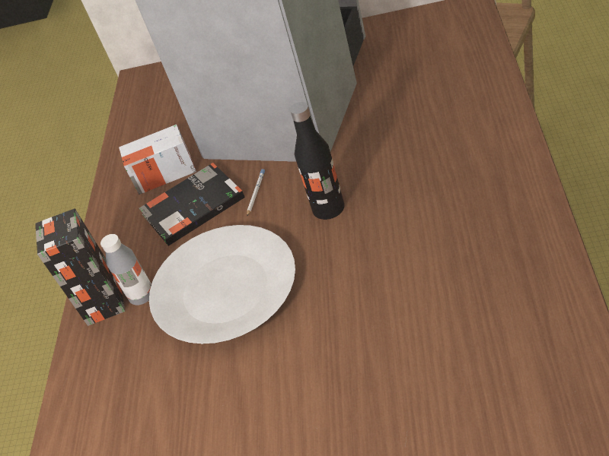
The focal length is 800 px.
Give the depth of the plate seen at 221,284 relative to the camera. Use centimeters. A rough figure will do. Approximately 137 centimetres.
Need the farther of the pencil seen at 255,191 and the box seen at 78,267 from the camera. The pencil.
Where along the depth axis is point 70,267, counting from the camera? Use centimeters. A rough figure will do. Approximately 129 centimetres.
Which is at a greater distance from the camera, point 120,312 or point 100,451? Point 120,312.
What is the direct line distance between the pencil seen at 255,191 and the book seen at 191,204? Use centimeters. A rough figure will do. Approximately 12 centimetres.
